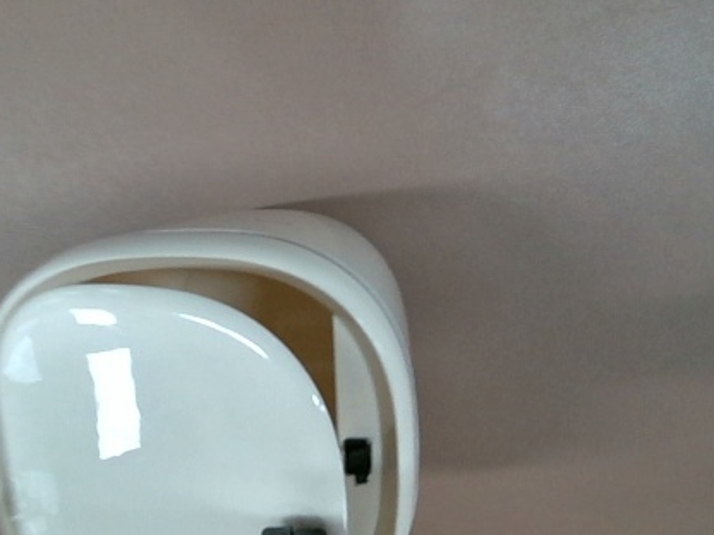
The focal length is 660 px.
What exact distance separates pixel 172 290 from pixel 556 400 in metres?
0.21

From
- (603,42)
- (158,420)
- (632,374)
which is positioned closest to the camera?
(158,420)

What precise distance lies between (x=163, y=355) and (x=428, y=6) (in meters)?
0.20

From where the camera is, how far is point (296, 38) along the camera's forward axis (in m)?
0.30

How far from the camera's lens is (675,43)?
288mm

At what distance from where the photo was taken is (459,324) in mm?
317

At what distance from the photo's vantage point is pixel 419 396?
0.32 metres

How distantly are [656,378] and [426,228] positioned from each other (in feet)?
0.43

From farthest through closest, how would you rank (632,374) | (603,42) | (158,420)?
(632,374)
(603,42)
(158,420)

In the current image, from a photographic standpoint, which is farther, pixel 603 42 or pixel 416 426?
pixel 603 42

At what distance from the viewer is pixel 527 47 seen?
293 mm

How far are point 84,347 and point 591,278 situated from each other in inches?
8.87

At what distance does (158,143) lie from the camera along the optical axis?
0.32 meters

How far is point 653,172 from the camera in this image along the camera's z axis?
297mm

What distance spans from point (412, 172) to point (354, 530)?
0.560ft

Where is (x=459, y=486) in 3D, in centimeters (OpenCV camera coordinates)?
(5.2, 11.2, 33.0)

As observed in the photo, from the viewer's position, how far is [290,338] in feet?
0.59

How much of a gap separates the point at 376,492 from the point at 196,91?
207mm

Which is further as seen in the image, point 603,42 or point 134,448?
point 603,42

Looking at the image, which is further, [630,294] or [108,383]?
[630,294]

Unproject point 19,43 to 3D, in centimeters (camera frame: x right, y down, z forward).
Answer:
(-15.8, -10.5, 31.3)

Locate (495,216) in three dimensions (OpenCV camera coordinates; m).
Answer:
(0.063, -0.023, 0.307)

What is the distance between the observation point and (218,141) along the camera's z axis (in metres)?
0.31
